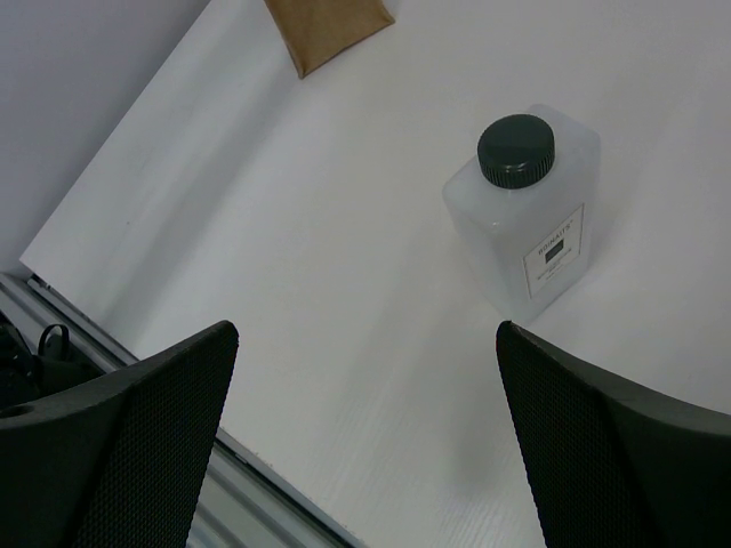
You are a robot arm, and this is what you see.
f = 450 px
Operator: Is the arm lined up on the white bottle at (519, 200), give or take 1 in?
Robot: no
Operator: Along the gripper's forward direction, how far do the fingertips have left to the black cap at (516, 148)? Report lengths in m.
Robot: It's 0.097 m.
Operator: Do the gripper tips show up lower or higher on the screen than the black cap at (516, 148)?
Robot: The gripper tips are lower in the picture.
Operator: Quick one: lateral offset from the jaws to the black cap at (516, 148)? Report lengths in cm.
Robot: Roughly 6.9 cm right.
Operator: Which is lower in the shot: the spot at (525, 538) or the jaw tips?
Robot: The spot at (525, 538) is lower in the shot.
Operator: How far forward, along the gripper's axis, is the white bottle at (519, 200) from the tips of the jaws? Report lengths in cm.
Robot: 8.4 cm or so.
